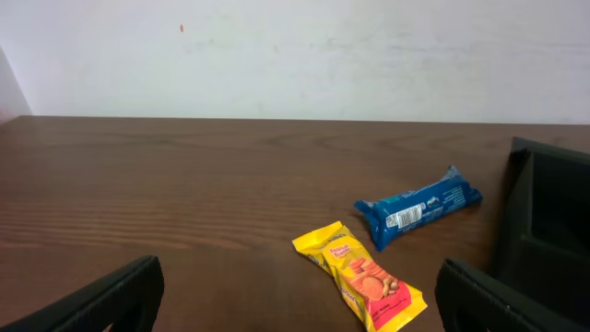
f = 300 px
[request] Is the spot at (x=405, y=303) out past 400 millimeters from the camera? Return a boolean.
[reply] False
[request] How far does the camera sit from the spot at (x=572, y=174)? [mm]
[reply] 340
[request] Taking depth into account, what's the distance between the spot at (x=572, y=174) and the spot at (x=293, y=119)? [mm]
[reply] 430
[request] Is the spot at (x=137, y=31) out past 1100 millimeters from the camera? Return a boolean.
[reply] False
